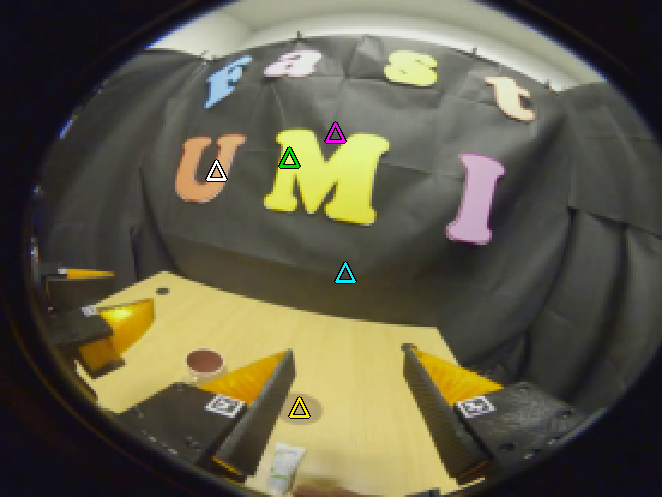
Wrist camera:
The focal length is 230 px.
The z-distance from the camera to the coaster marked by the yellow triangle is 12.0 in.
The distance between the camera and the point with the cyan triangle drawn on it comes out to 26.1 in.
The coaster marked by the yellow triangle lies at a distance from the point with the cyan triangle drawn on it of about 17.7 in.
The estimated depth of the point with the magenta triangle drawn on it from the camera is 24.4 in.
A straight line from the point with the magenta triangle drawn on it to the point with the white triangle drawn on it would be 17.4 in long.
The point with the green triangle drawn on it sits 25.8 in from the camera.
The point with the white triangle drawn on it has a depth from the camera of 26.8 in.
